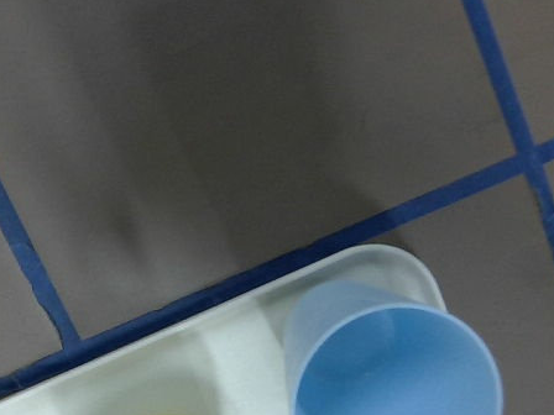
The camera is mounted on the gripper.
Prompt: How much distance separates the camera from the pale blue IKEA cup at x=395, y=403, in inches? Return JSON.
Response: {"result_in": 9.7}

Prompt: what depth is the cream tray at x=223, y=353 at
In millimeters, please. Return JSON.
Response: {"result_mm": 262}

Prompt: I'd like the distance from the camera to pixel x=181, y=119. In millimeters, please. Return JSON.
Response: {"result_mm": 252}

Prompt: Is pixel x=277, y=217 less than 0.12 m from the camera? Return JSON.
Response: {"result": false}

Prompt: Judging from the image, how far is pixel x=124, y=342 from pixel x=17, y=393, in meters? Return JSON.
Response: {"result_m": 0.051}

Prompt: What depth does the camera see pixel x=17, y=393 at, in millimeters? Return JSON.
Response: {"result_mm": 245}

